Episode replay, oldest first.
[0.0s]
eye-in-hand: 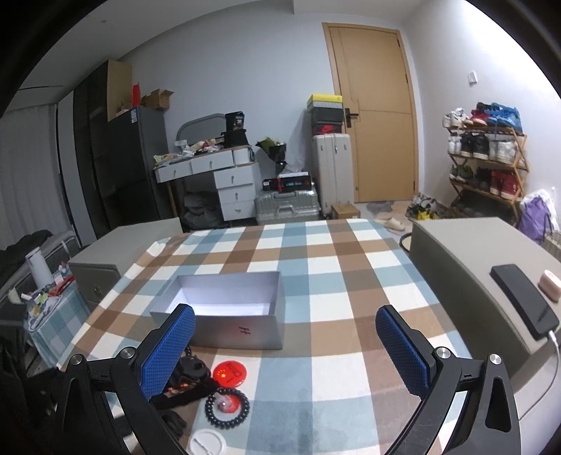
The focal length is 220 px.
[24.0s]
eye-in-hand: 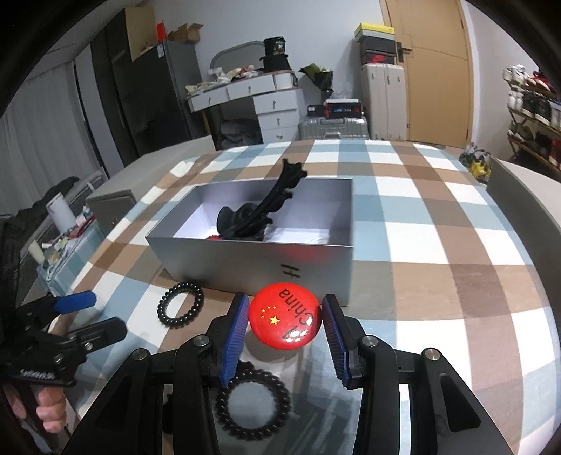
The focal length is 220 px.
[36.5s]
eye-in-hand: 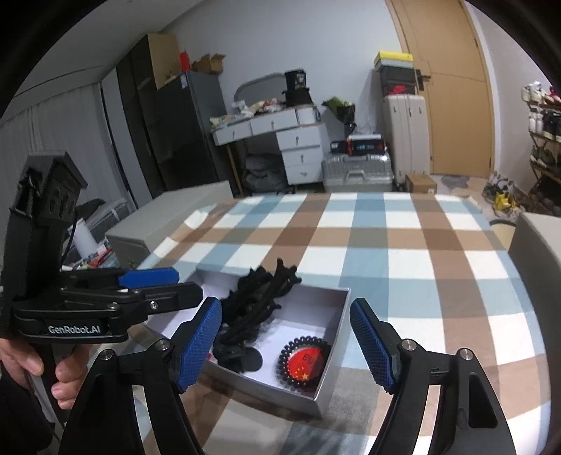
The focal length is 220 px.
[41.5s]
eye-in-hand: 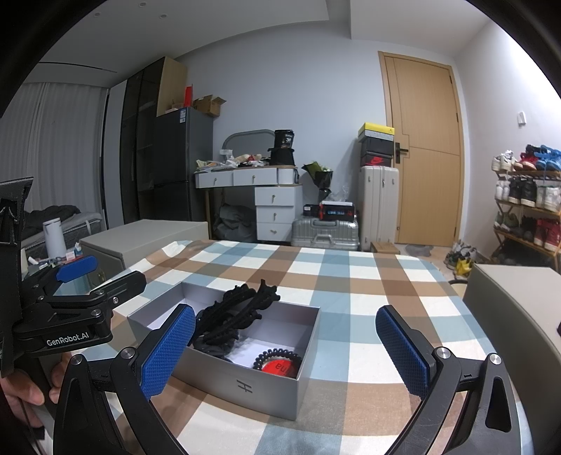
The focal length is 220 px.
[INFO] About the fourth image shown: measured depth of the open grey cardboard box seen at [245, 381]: 0.13 metres.
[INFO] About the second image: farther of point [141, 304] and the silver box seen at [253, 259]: Point [141, 304].
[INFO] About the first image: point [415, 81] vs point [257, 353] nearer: Point [257, 353].
